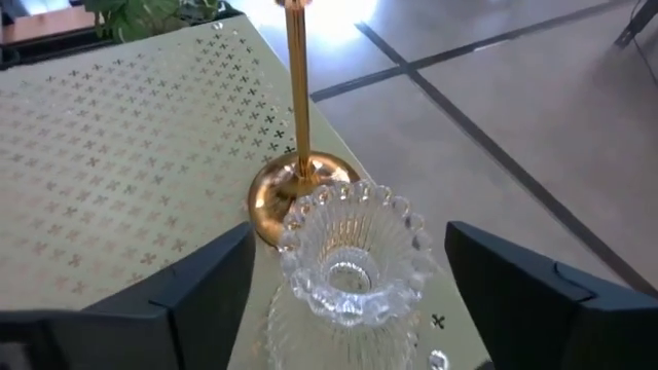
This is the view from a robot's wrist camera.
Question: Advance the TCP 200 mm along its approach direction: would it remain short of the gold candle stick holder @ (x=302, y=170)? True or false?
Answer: False

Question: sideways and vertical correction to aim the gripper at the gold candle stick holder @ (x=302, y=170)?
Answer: Left 23 mm, up 4 mm

